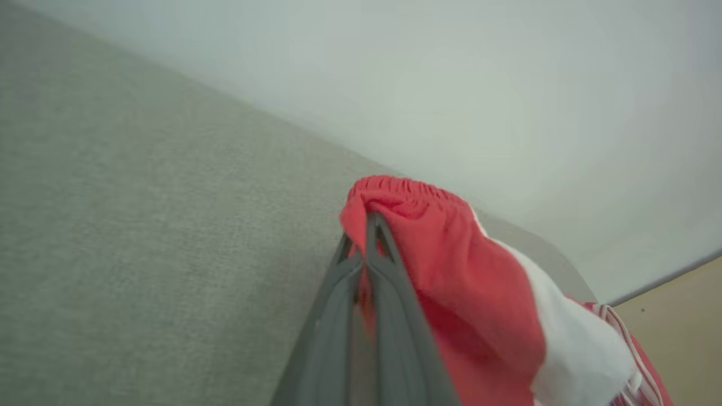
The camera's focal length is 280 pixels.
I'd like to know the distance between point (281, 322) and point (62, 346). Use millimetres.
=> Approximately 105 mm.
I'd like to know the distance between point (519, 194) and point (189, 132). Use millimetres.
=> Approximately 648 mm.
I'd like to know the distance between point (517, 53) and point (276, 88). Use millimetres.
=> Approximately 391 mm.
Give me the depth of point (62, 346). Use millimetres.
=> Approximately 115 mm.
nearer the camera? point (192, 53) or point (519, 194)
=> Point (192, 53).
depth from camera for point (189, 132)
Use millimetres.
=> Approximately 241 mm.
Estimate how far from the lens point (517, 53) is. Use millimetres.
=> Approximately 423 mm.
For this image, determine the depth of point (276, 88). Use millimetres.
=> Approximately 437 mm.
